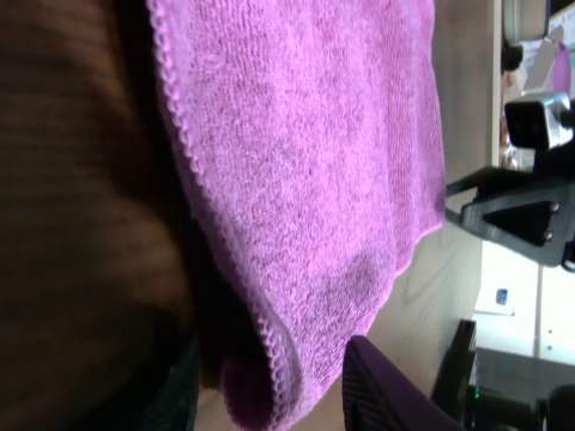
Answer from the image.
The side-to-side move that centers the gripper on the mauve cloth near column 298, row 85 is 11 mm to the right.
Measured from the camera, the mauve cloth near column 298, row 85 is 136 mm away.
